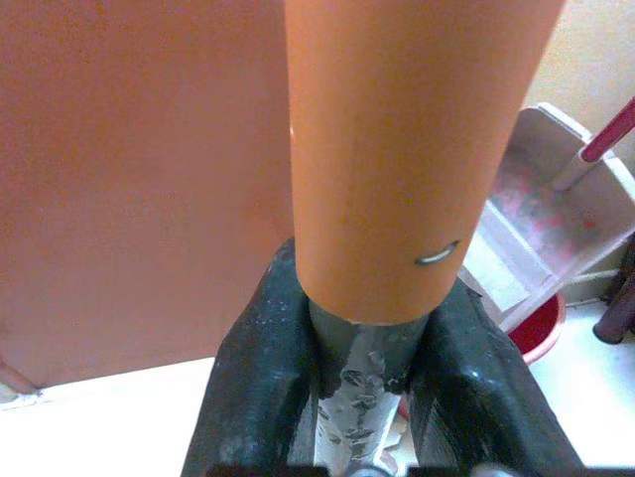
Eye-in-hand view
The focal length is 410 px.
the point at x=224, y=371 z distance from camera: 61 millimetres.
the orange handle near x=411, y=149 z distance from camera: 53 millimetres.
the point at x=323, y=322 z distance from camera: 66 millimetres.
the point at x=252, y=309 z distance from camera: 68 millimetres.
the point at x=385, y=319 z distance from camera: 62 millimetres.
